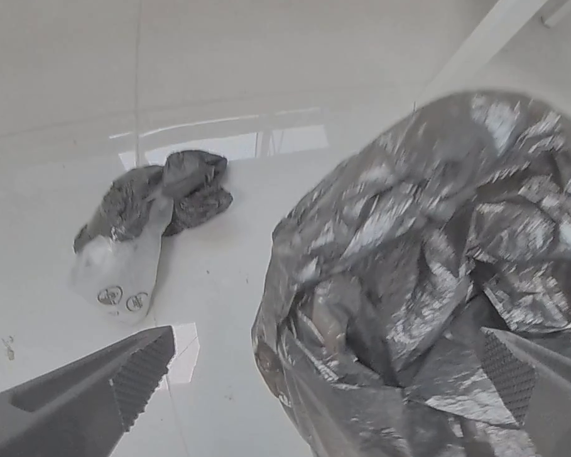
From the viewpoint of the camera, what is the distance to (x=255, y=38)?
1.324 feet

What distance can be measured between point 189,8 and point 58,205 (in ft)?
1.060

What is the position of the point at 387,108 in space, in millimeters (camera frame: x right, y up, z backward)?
(140, 163, -410)

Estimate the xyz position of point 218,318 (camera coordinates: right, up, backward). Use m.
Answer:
(-0.072, -0.097, -0.349)

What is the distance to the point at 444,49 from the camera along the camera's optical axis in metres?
0.441

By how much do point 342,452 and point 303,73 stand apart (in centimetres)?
41.2

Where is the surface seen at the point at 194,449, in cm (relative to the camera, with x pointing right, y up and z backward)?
(-10.2, -24.1, -32.1)

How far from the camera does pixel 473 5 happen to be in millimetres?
471

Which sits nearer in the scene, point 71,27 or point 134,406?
point 134,406

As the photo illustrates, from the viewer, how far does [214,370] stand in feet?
1.112

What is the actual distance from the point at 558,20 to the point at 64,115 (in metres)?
0.949

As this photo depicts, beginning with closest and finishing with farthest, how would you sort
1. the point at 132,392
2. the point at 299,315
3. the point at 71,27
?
1. the point at 132,392
2. the point at 299,315
3. the point at 71,27

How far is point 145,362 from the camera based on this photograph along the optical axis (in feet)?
0.286

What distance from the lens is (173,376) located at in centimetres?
33.5

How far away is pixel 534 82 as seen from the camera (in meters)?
0.459

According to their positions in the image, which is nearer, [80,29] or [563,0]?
[80,29]

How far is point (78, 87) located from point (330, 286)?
432 mm

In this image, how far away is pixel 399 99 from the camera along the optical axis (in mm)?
415

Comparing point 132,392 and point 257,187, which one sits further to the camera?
point 257,187

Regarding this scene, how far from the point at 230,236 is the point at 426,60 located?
0.395 m

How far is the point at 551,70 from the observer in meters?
0.472

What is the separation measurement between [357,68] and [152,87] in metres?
0.280

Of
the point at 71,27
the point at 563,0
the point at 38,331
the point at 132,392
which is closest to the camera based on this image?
the point at 132,392
